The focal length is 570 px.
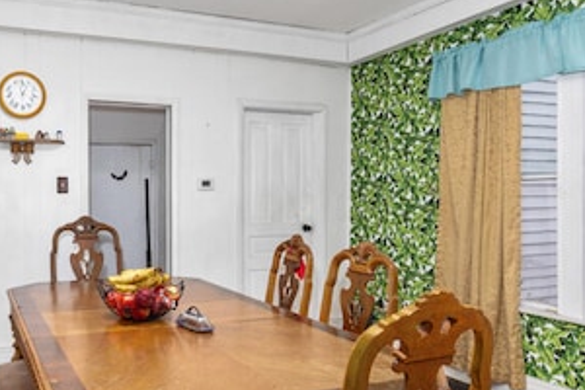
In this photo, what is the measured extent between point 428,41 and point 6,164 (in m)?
3.04

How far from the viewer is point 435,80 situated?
4.09 metres

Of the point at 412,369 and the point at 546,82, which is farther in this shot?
the point at 546,82

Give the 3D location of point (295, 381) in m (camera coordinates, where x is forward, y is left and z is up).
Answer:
(1.42, 0.00, -0.46)

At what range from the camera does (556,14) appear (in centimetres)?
348

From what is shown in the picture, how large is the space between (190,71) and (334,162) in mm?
1455

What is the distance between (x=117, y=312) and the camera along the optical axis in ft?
6.33

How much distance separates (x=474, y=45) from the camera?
3848mm

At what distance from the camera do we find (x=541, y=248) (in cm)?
368

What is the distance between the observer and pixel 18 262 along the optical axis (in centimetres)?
357

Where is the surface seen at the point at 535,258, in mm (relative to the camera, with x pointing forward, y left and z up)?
(3679, -1346, -378)

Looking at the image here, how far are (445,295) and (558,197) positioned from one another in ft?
8.71

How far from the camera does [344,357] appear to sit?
5.41ft

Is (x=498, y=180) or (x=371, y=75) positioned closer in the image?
(x=498, y=180)

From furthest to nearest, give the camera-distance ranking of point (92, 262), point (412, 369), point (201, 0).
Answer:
point (201, 0), point (92, 262), point (412, 369)

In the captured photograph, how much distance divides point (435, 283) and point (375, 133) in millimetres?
1317

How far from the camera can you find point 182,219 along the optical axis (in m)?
4.25

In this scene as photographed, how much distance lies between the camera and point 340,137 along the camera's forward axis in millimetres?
5006

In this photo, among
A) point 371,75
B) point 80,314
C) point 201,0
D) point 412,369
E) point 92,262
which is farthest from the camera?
point 371,75

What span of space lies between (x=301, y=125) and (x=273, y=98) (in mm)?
371

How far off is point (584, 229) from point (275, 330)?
2.19 m

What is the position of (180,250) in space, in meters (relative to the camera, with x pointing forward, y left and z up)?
(4.23, 0.87, -0.43)

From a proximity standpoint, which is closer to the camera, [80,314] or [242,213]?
[80,314]
